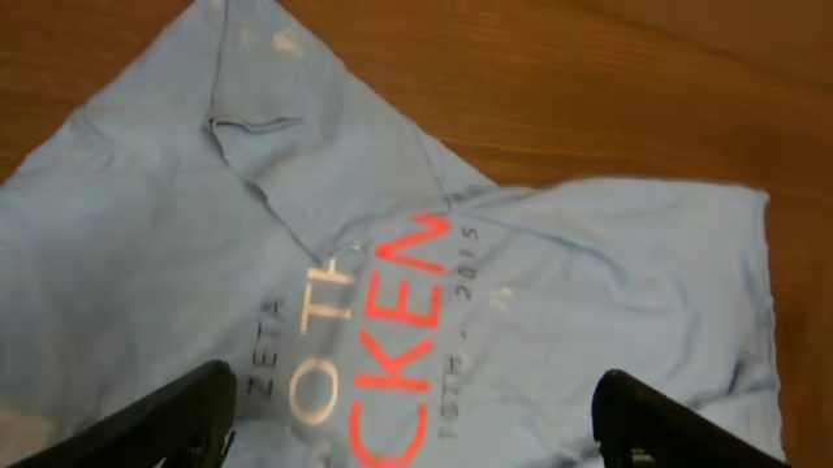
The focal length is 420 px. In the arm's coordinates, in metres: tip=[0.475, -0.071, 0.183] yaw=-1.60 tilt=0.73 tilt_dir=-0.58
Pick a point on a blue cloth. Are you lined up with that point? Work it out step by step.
Blue cloth: pixel (247, 225)
Going straight down, the gripper lands at: (286, 327)
Offset right in the picture ≈ -0.027 m
Offset up in the picture ≈ 0.062 m
Picture right, in the arm's axes = (cos(yaw), sin(yaw)) = (cos(-1.60), sin(-1.60)) = (-0.029, -1.000)
Picture up, in the arm's axes = (-sin(yaw), cos(yaw)) = (1.000, -0.029)
Move = offset right · picture right + offset up · picture up = -0.027 · (-0.029, -1.000) + 0.062 · (1.000, -0.029) = (0.063, 0.025) m
Target = tip + move = (0.475, -0.071) + (0.063, 0.025) = (0.538, -0.046) m
Distance to move = √(0.063² + 0.025²) = 0.068 m
Lined up (within 0.02 m)? 0.068 ≥ 0.02, so no
